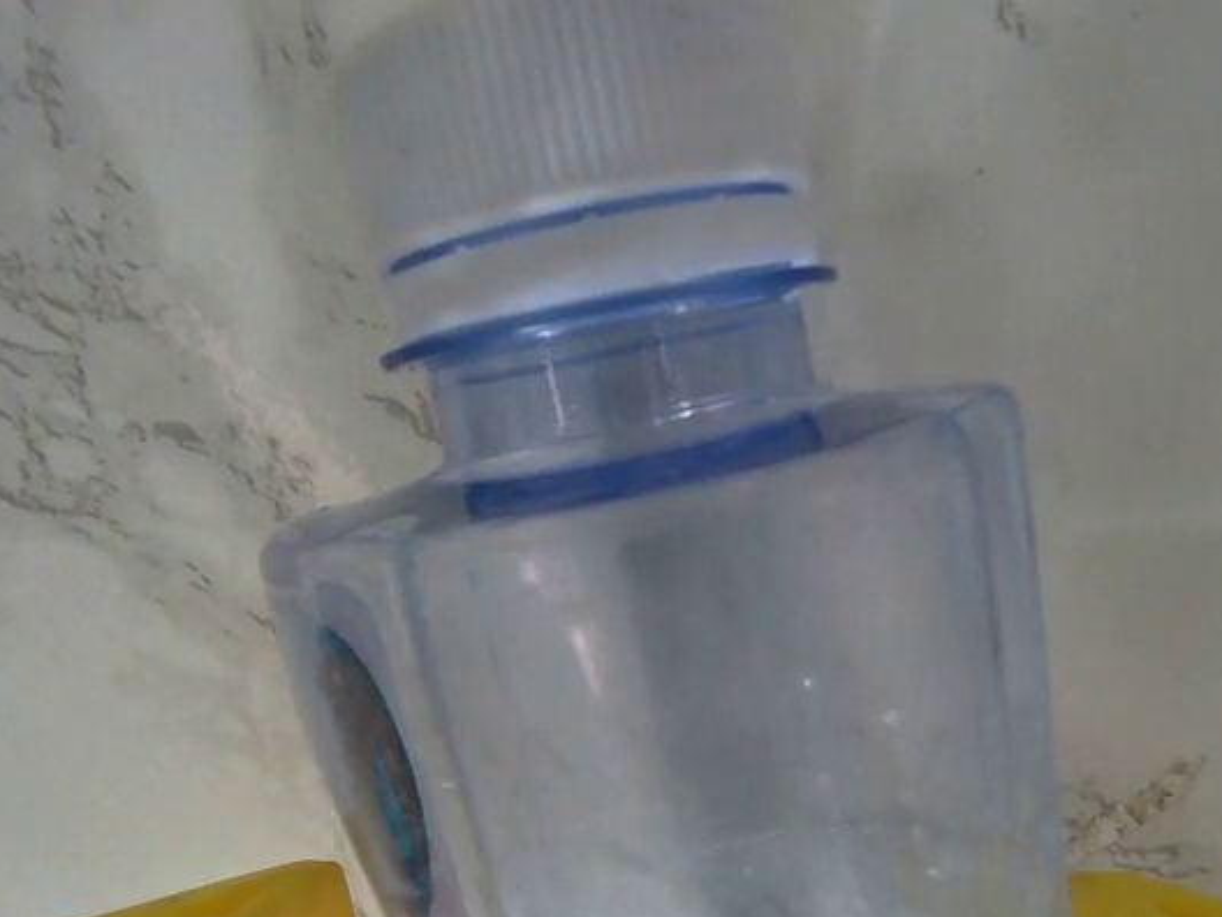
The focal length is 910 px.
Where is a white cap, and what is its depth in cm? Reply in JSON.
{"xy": [554, 151], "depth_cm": 8.6}
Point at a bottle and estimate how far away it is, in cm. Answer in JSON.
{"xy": [672, 681], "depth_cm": 7.8}
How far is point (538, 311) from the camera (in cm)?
8.2
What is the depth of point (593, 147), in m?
0.09
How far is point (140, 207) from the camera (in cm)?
9.4
